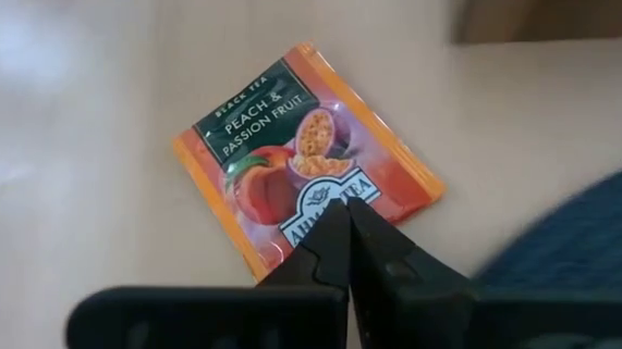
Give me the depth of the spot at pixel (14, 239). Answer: around 5.1 inches
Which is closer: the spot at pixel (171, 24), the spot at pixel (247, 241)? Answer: the spot at pixel (247, 241)
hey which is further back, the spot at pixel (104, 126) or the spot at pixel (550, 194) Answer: the spot at pixel (104, 126)
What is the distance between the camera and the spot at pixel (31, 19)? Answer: around 6.8 inches
